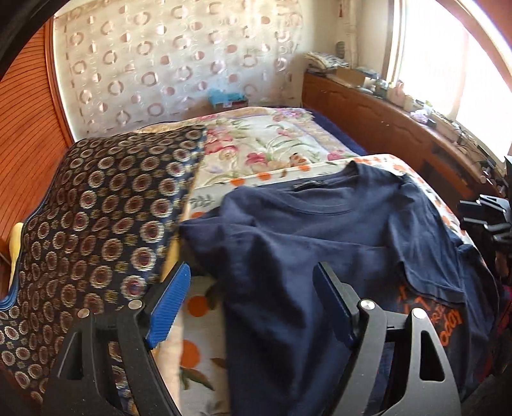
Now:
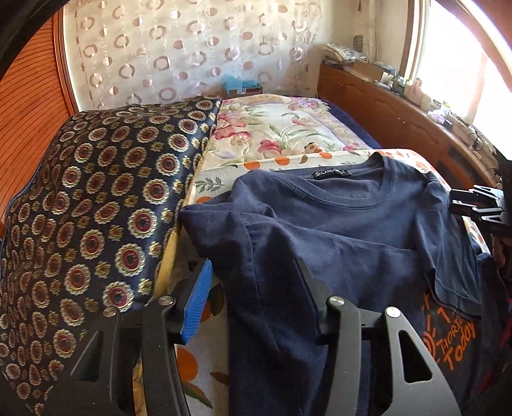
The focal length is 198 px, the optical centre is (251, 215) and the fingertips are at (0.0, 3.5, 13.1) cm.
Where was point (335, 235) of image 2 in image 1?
[312, 238]
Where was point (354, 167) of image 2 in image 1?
[330, 176]
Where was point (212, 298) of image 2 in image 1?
[210, 295]
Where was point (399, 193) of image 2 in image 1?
[374, 196]
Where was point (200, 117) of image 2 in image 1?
[191, 146]
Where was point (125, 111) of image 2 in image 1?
[126, 140]
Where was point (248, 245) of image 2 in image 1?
[235, 250]
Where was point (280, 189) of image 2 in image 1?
[262, 202]
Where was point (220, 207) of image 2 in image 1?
[211, 221]
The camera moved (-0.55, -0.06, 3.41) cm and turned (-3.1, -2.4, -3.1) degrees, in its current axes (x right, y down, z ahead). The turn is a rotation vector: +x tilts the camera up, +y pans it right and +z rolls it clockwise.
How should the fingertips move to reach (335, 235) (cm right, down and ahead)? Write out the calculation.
Same point in image 1: (312, 238)
Lens distortion: too large to triangulate
Depth by eye ≈ 17.1 cm
Right of the camera ≈ 7.8 cm
Down from the camera ≈ 1.8 cm
From the fingertips = (right, down, depth) - fingertips = (7.8, 1.8, 17.1) - (0.0, 3.5, 13.1) = (7.8, -1.7, 4.0) cm
Would closing now pinch that exact spot? no
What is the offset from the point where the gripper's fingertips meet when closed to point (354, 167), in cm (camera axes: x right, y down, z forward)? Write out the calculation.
Same point in image 1: (330, 176)
Lens distortion: too large to triangulate
Depth by eye ≈ 25.7 cm
Right of the camera ≈ 15.2 cm
Down from the camera ≈ -7.1 cm
From the fingertips = (right, down, depth) - fingertips = (15.2, -7.1, 25.7) - (0.0, 3.5, 13.1) = (15.2, -10.6, 12.6) cm
Would closing now pinch that exact spot? no
